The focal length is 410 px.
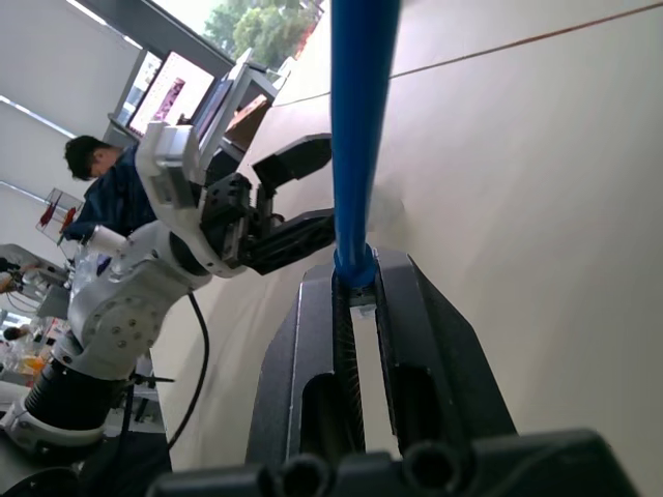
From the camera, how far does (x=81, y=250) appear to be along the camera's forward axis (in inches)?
11.40

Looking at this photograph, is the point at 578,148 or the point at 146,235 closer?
the point at 578,148

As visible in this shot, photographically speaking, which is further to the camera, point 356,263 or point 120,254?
point 120,254

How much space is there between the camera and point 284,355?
69 millimetres

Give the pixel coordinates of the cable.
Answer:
(357, 134)

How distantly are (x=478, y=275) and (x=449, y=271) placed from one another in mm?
17

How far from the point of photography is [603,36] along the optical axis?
8.62 inches

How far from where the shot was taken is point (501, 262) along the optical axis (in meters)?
0.189

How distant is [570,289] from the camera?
0.528ft

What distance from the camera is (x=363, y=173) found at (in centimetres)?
6.3

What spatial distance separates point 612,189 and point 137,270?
0.270 metres

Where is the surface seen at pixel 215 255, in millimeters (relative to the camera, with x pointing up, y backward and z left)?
(-4, -263, 71)

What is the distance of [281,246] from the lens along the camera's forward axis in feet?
0.817

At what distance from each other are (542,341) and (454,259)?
2.49 inches

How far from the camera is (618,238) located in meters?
0.158

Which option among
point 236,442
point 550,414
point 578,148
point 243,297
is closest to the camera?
point 550,414

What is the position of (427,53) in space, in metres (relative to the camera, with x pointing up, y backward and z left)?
(0.166, -0.345, -0.086)

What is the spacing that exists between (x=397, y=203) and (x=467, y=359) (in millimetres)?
210
